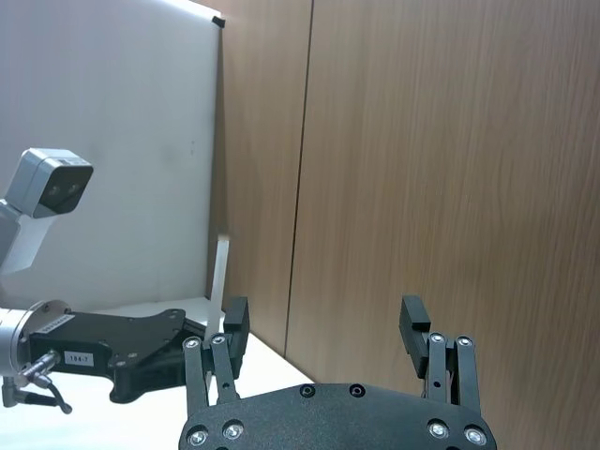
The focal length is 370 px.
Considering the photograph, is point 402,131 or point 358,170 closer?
point 402,131

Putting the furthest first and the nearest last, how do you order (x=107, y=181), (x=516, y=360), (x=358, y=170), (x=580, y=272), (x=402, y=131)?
(x=107, y=181) → (x=358, y=170) → (x=402, y=131) → (x=516, y=360) → (x=580, y=272)

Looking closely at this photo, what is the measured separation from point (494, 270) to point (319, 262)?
27.9 centimetres

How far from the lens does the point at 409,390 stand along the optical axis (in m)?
0.453

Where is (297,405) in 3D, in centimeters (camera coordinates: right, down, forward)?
(-0.1, 5.8, 11.7)

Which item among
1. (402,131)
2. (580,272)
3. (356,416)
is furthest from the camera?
(402,131)

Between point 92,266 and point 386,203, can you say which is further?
point 92,266

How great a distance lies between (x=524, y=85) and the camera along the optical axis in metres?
0.337

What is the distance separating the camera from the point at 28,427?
464 millimetres

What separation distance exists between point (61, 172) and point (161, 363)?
142 mm

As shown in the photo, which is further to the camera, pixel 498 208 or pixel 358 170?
pixel 358 170

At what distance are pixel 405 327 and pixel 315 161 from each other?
1.477 feet

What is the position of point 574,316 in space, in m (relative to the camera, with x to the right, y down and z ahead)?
(0.232, 0.078, 0.311)

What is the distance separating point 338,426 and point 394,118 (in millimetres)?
412

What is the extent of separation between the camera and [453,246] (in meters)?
0.400

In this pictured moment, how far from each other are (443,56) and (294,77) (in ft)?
0.925

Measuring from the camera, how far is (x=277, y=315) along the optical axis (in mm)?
687

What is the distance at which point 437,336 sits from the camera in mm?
148

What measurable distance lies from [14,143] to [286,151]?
0.492 m

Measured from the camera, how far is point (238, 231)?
803 mm

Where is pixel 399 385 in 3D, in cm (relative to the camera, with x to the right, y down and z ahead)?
(12.4, 20.4, 46.5)

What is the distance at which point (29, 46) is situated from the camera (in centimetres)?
64.1

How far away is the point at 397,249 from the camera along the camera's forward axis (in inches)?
18.21
